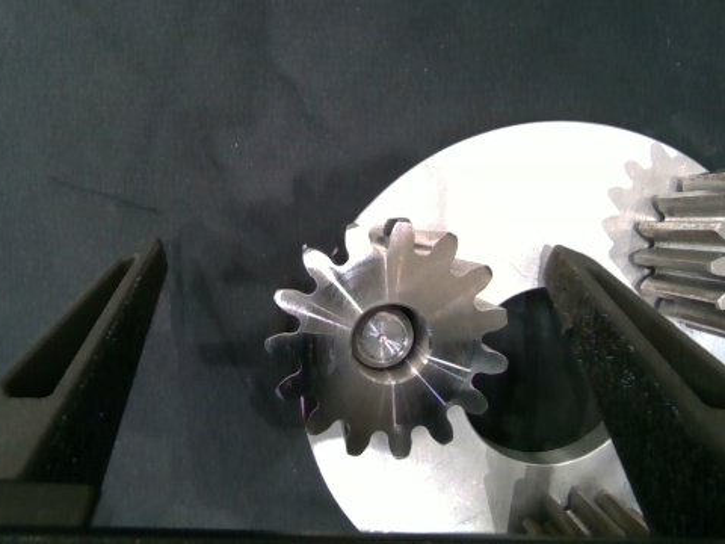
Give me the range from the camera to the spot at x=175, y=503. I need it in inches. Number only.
5.4
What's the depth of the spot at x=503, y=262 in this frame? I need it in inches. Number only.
5.3
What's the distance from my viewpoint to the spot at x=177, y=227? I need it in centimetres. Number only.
13.1
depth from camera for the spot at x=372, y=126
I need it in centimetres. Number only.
13.4
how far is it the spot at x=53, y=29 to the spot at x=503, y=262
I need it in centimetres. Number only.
13.6
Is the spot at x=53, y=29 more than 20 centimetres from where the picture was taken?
no
